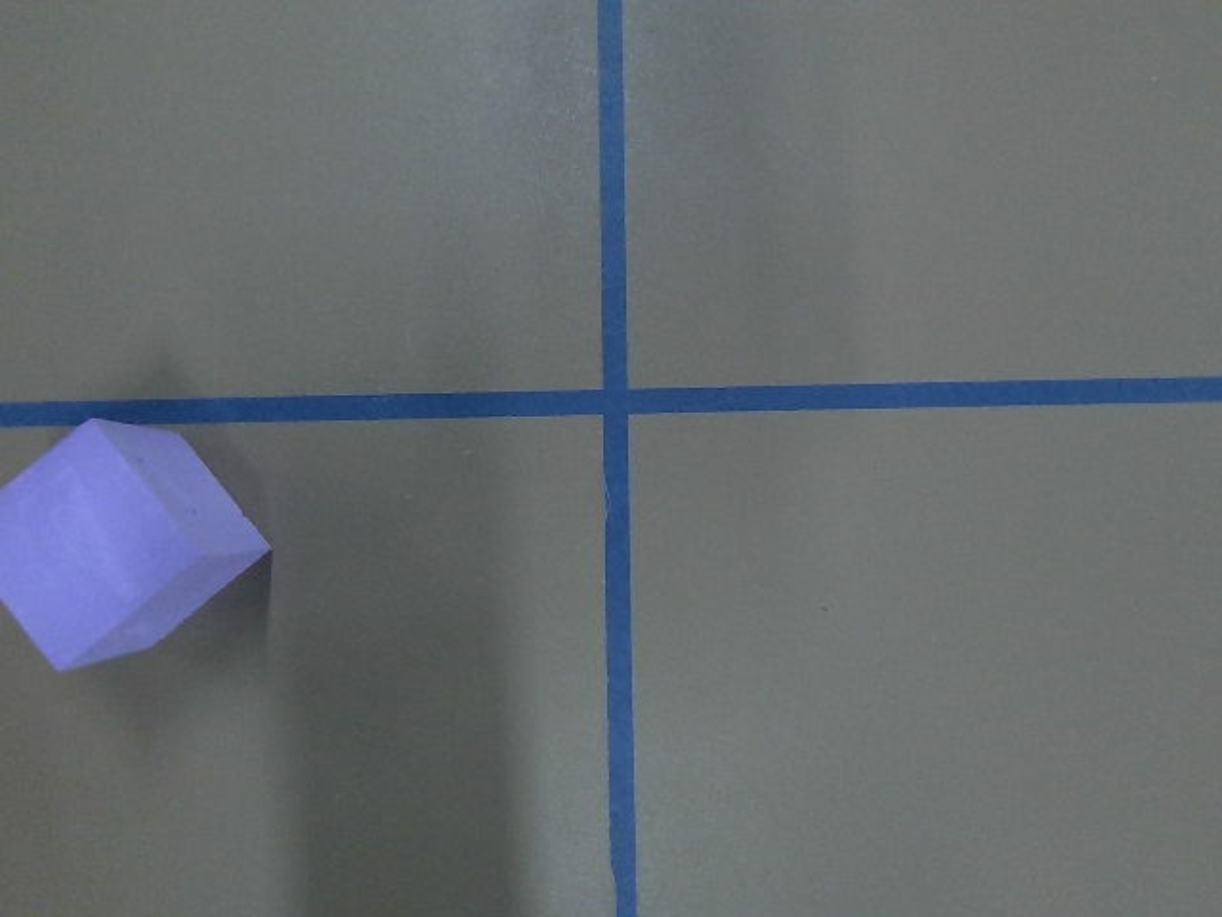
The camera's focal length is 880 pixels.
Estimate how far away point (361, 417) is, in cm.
35.2
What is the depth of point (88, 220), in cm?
35.4
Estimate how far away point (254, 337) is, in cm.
35.3
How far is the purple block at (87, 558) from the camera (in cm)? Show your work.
True span ~ 8.3 cm
Edges: (13, 618), (205, 464)
Span in pixels = sqrt((205 - 13)**2 + (618 - 464)**2) = 246 px
Depth = focal length * true span / span in pixels = 880 * 8.3 / 246 = 29.7 cm
